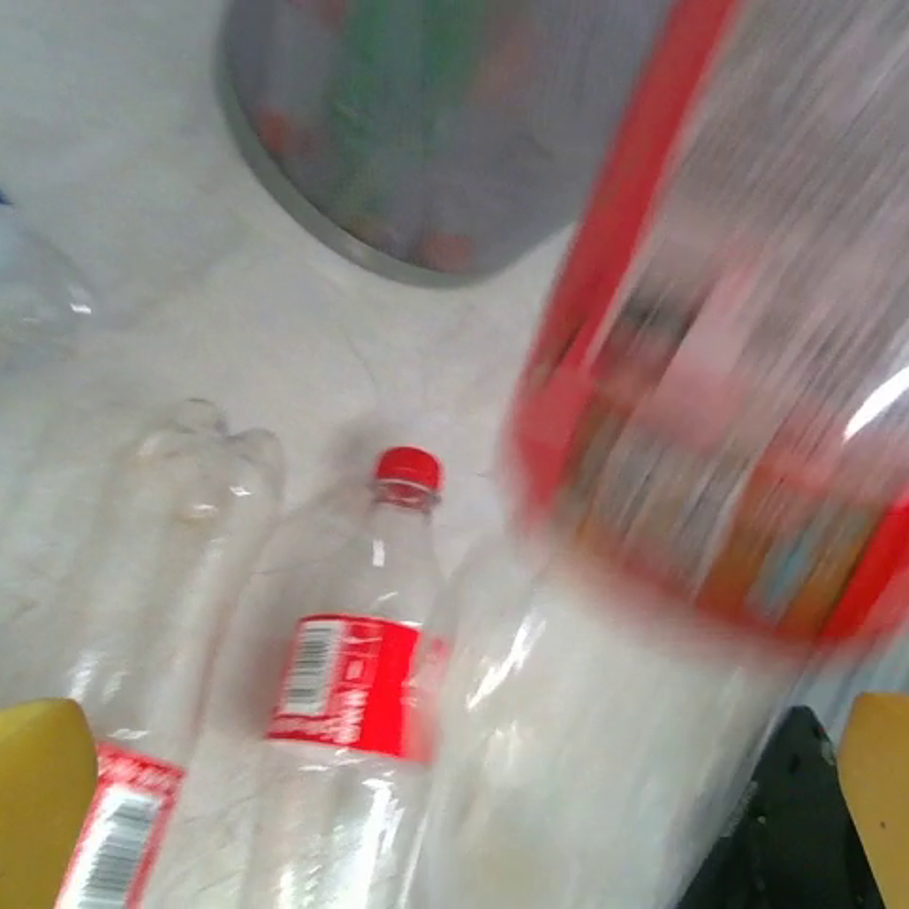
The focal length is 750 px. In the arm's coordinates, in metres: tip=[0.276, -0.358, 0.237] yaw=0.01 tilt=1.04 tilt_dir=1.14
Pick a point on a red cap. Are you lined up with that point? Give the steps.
Red cap: at (408, 464)
Going straight down, the gripper lands at: (138, 780)
Error right in the image ≈ 0.093 m
Error up in the image ≈ 0.126 m
Image right, in the arm's axes = (cos(yaw), sin(yaw)) = (cos(0.01), sin(0.01)) = (1.000, 0.010)
Image up, in the arm's axes = (-sin(yaw), cos(yaw)) = (-0.010, 1.000)
Move = error right · image right + error up · image up = 0.093 · (1.000, 0.010) + 0.126 · (-0.010, 1.000) = (0.092, 0.127) m
New position = tip + move = (0.276, -0.358) + (0.092, 0.127) = (0.368, -0.231) m
Distance to move = √(0.092² + 0.127²) = 0.157 m
Lined up (within 0.02 m)? 0.157 ≥ 0.02, so no
